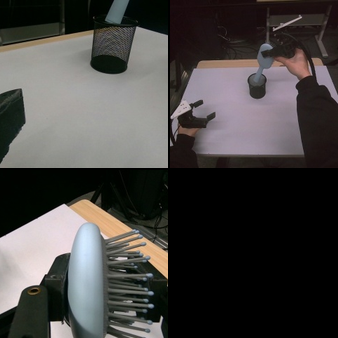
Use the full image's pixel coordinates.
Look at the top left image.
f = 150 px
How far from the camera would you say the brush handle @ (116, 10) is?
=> ~27.5 cm
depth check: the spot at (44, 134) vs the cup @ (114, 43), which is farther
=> The cup @ (114, 43)
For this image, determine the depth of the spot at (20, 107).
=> ~7.9 cm
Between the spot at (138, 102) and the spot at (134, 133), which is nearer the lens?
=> The spot at (134, 133)
